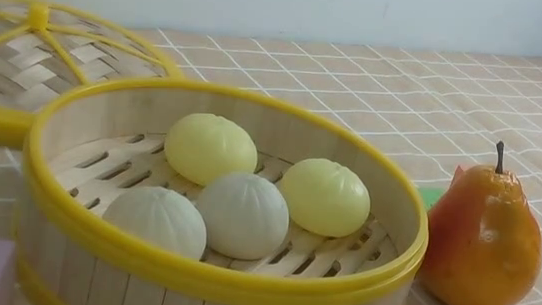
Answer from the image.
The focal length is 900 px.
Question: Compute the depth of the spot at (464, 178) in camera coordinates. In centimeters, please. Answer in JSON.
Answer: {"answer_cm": 53.6}

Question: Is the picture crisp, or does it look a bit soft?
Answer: A bit soft

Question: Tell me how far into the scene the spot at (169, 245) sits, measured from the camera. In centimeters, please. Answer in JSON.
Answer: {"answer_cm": 43.3}

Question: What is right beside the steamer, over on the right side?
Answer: A reddish-orange pear

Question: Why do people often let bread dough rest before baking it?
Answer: Resting gives the yeast time to make gas, so the dough rises and the bread turns out lighter.

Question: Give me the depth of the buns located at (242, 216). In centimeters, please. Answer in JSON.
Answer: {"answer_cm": 47.4}

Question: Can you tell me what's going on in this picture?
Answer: A yellow-rimmed bamboo steamer holding four toy-like buns, two pale yellow and two whitish, sits on a checked cloth near a pear, with a woven lid behind it.

